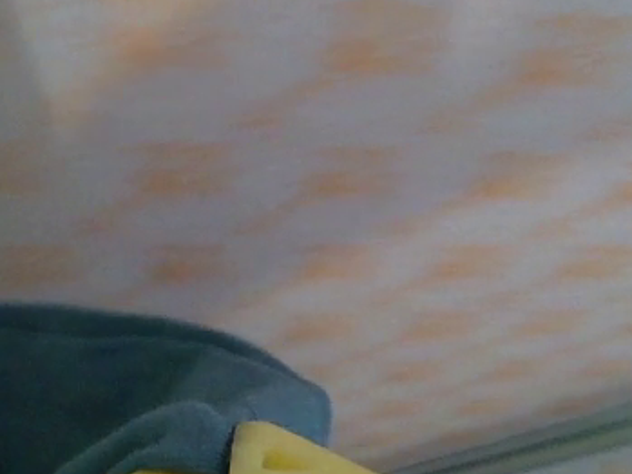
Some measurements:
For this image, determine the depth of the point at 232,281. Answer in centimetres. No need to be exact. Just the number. 47
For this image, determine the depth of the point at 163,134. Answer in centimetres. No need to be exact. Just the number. 34
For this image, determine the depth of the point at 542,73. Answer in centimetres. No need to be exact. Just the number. 35
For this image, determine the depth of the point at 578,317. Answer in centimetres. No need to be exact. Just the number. 59
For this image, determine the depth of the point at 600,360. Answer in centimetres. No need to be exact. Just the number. 68
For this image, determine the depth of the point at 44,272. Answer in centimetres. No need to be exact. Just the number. 42
